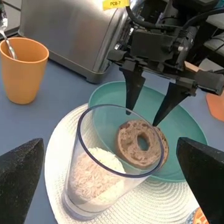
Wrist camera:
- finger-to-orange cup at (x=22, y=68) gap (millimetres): 260
